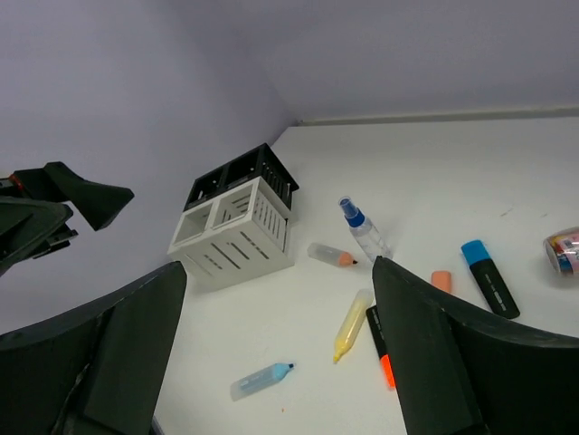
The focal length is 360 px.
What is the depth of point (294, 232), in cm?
67.9
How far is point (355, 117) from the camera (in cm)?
88.3
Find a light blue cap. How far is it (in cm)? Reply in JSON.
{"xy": [475, 253], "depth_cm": 43.1}
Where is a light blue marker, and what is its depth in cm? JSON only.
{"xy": [268, 376], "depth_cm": 48.3}
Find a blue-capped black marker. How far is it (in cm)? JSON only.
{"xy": [483, 269], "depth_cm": 41.1}
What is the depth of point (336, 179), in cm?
71.8
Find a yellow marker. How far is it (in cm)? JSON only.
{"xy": [346, 335], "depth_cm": 45.9}
